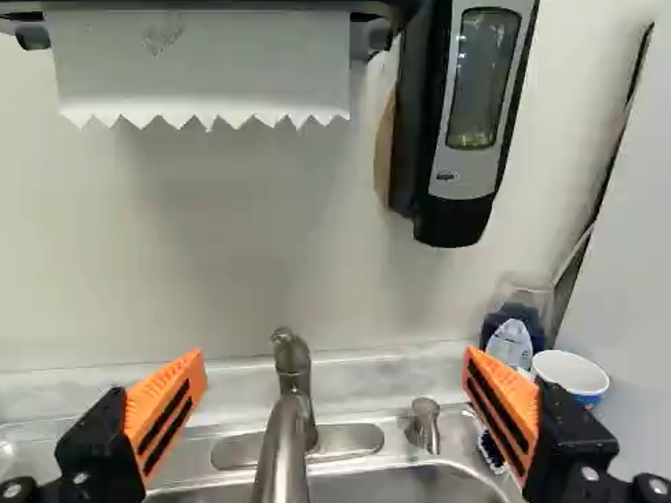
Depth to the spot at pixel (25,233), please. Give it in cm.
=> 43.4 cm
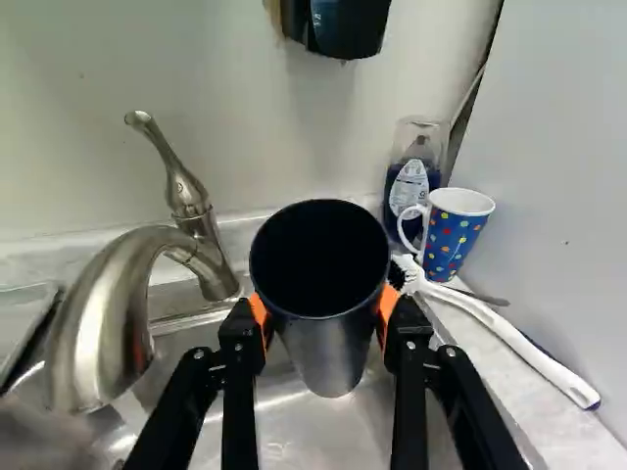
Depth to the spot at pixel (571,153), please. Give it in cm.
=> 23.8 cm
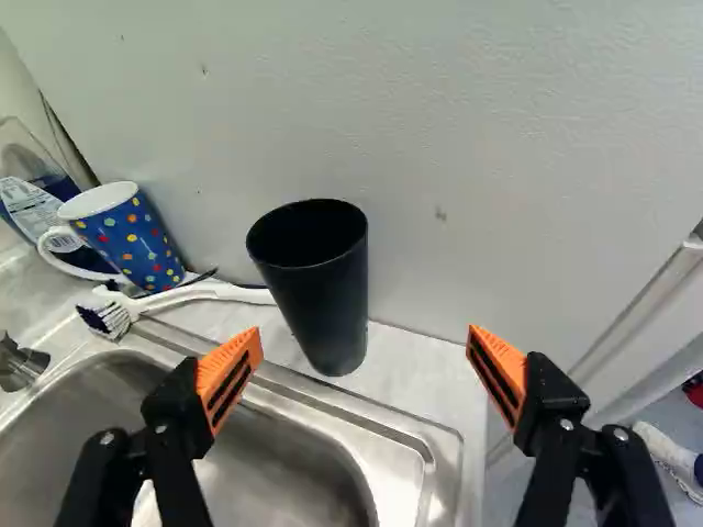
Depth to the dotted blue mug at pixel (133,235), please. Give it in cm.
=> 31.9 cm
